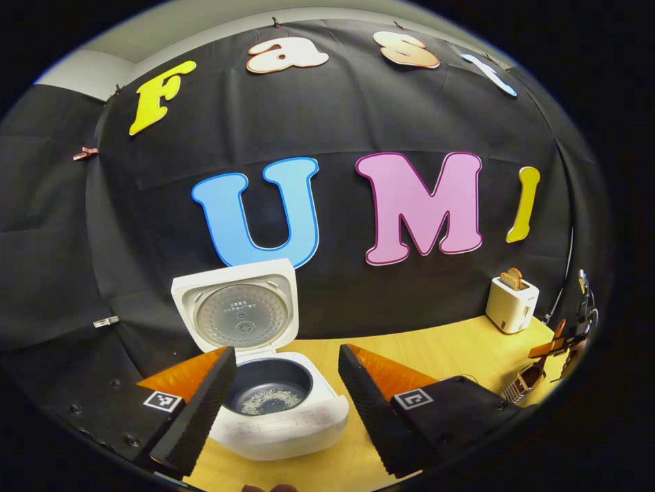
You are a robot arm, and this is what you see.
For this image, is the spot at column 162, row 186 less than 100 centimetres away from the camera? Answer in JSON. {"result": true}
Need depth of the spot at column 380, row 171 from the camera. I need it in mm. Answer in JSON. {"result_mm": 463}
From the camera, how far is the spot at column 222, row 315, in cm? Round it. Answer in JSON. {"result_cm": 37}
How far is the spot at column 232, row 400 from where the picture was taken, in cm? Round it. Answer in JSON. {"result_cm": 33}
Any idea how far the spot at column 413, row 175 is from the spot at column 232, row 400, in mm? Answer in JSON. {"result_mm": 708}
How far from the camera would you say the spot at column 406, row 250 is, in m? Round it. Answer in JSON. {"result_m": 0.54}
